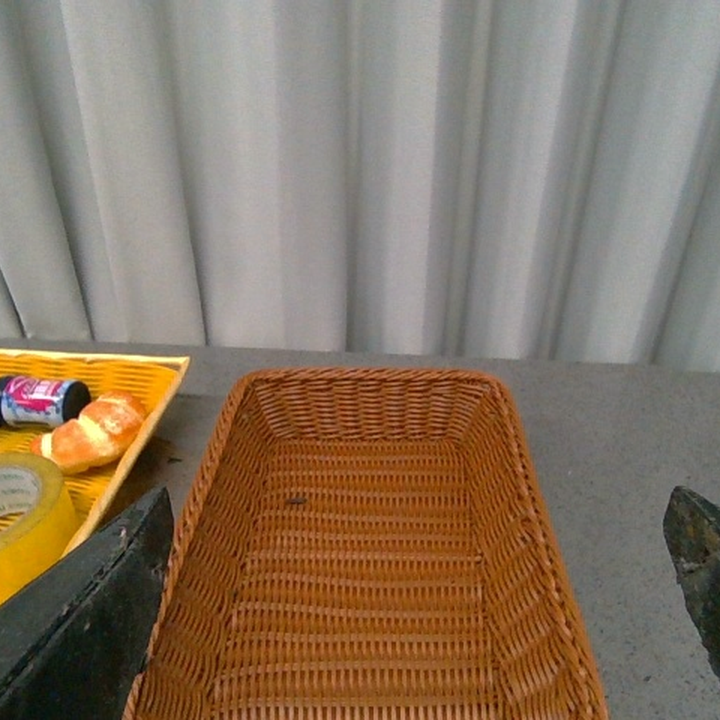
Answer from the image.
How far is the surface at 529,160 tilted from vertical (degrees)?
3

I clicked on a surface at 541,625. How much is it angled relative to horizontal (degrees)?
65

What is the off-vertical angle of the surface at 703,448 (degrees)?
90

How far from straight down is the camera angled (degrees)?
61

